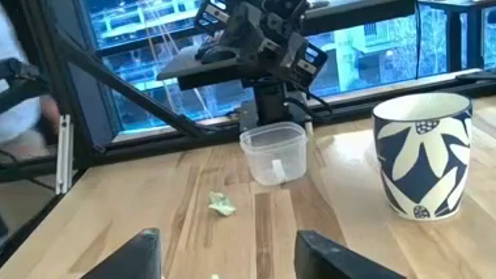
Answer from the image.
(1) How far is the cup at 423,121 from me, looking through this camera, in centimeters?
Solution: 36.7
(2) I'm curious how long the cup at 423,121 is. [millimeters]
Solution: 121
